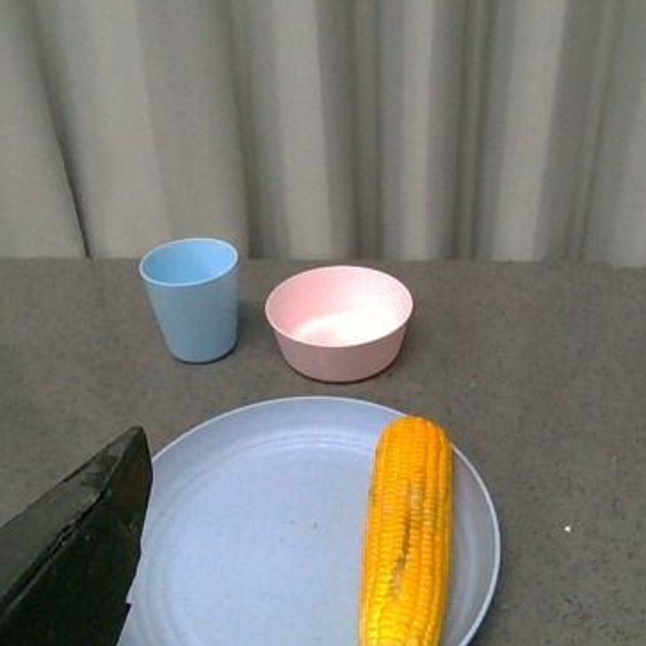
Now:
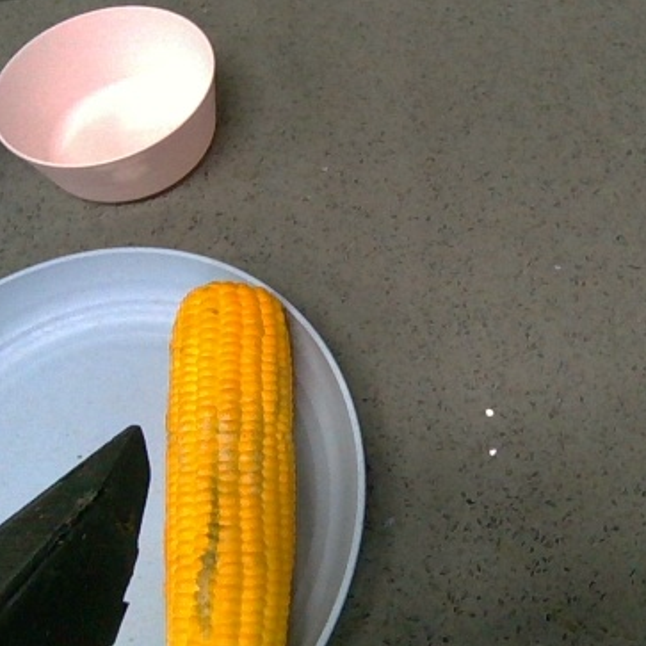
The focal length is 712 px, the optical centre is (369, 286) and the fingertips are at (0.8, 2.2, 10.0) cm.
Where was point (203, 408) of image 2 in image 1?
[402, 479]
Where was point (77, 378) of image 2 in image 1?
[295, 476]
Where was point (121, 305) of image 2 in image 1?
[330, 437]
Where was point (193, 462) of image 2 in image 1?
[392, 508]
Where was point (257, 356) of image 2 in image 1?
[437, 459]
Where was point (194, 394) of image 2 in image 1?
[395, 472]
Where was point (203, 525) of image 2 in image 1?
[398, 542]
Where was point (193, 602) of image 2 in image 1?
[387, 586]
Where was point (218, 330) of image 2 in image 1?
[413, 439]
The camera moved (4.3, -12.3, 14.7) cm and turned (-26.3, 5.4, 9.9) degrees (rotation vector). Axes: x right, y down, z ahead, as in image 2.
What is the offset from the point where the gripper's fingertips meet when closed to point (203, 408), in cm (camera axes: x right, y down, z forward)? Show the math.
In image 1: (402, 479)
Lens distortion: small
Without the rotation = (402, 479) rotated by (26.3, -5.4, -9.9) degrees = (338, 145)
Parallax in y = 145 - 408 = -263 px
Pixels from centre = 145 - 286 = -141 px
Depth = (focal length * move down - pixels from centre * move ahead) / parallax = (712 * (-12.3) - (-141) * 14.7) / (-263) = (-8757.6 - (-2072.7)) / (-263) = -6684.9 / (-263) = 25.4 cm
Right of the camera = (x - centre x) * depth / focal length = (203 - 369) * 25.4 / 712 = -5.9 cm
Down from the camera = (y - centre y) * depth / focal length = (408 - 286) * 25.4 / 712 = 4.4 cm
Offset = (right, down, depth) - fingertips = (-5.9, 4.4, 25.4) - (0.8, 2.2, 10.0) = (-6.7, 2.2, 15.4) cm
Between the fingers? no
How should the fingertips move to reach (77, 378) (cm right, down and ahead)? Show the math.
In image 1: (295, 476)
Lens distortion: small
Without the rotation = (295, 476) rotated by (26.3, -5.4, -9.9) degrees = (233, 161)
Parallax in y = 161 - 378 = -217 px
Pixels from centre = 161 - 286 = -125 px
Depth = (focal length * move down - pixels from centre * move ahead) / parallax = (712 * (-12.3) - (-125) * 14.7) / (-217) = (-8757.6 - (-1837.5)) / (-217) = -6920.1 / (-217) = 31.9 cm
Right of the camera = (x - centre x) * depth / focal length = (77 - 369) * 31.9 / 712 = -13.1 cm
Down from the camera = (y - centre y) * depth / focal length = (378 - 286) * 31.9 / 712 = 4.1 cm
Offset = (right, down, depth) - fingertips = (-13.1, 4.1, 31.9) - (0.8, 2.2, 10.0) = (-13.9, 1.9, 21.9) cm
Between the fingers? no
